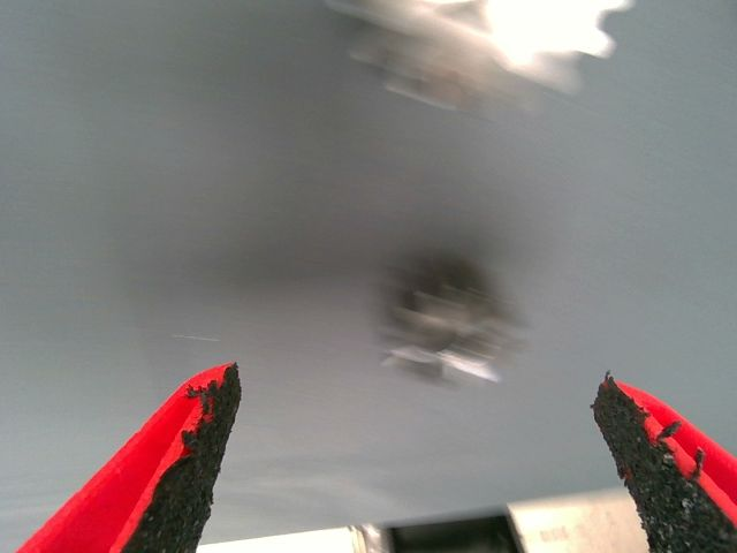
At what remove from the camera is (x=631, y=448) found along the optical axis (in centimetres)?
8.4

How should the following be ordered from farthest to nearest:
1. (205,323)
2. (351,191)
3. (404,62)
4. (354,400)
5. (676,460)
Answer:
(354,400)
(205,323)
(351,191)
(404,62)
(676,460)

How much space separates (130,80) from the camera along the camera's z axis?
0.12 m

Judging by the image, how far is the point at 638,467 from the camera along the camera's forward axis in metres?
0.08

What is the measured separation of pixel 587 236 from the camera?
6.56 inches

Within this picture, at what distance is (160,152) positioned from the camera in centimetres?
12.6

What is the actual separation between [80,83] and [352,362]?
127mm

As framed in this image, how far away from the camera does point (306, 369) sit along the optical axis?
18.2cm

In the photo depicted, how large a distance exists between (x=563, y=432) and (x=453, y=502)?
77mm

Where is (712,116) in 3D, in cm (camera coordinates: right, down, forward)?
(11.1, -5.4, 14.6)

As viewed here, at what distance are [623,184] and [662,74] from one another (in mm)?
36

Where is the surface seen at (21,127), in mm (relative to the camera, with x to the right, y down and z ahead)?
(-94, -41, 117)

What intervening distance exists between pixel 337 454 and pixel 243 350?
0.263 ft

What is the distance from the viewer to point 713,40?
0.13 metres

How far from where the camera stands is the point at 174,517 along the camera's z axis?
0.07m

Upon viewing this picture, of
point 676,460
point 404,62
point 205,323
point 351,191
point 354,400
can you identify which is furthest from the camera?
point 354,400

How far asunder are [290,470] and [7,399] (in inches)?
4.72

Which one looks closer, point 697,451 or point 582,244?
point 697,451

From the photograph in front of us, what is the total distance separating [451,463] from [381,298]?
12.0 cm

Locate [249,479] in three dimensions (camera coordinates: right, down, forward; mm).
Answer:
(-62, 96, 218)

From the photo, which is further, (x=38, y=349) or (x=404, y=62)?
(x=38, y=349)

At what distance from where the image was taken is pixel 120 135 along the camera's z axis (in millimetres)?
122

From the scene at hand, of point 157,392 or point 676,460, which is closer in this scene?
point 676,460
